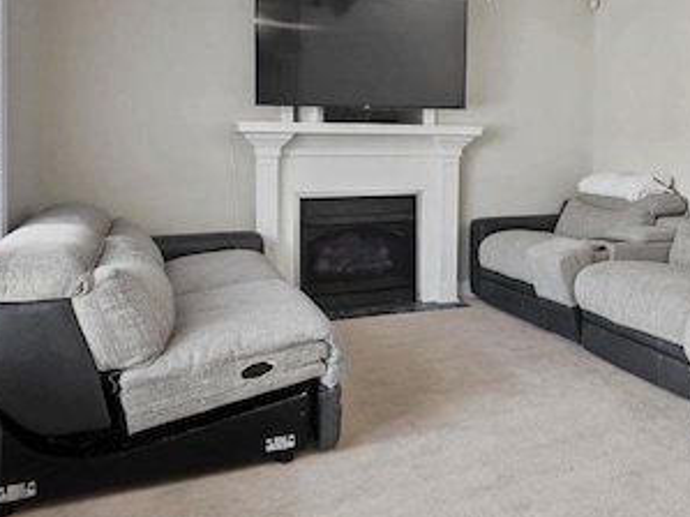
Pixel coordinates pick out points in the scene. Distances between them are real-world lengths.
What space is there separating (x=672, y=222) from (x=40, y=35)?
12.2 ft

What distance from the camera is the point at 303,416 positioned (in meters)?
2.65

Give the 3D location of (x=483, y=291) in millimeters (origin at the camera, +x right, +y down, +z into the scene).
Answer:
(964, 233, 4882)

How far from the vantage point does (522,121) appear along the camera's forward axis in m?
5.05

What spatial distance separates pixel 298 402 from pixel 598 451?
1087 millimetres

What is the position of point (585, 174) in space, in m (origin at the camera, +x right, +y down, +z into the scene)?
(1.85, -0.64, 5.25)

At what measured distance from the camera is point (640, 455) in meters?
2.46

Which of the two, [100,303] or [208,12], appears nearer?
[100,303]

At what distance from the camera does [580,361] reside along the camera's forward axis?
3536mm

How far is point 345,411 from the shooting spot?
309cm

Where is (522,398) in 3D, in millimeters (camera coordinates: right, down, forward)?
(782, 612, 3093)

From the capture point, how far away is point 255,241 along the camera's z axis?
4.47m

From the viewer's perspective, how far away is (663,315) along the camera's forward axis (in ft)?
9.64

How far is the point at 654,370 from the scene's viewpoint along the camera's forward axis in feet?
10.1

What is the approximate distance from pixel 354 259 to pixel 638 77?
234 cm

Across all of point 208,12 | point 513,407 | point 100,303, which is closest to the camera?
point 100,303

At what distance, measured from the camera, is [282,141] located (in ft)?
14.9

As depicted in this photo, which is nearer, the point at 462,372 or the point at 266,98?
the point at 462,372

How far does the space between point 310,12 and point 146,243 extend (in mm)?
1804

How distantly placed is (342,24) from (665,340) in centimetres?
278

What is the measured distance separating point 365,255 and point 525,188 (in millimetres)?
1289

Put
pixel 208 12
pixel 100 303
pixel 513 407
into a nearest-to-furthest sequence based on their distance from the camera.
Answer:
pixel 100 303
pixel 513 407
pixel 208 12

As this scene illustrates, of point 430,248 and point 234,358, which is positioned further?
point 430,248
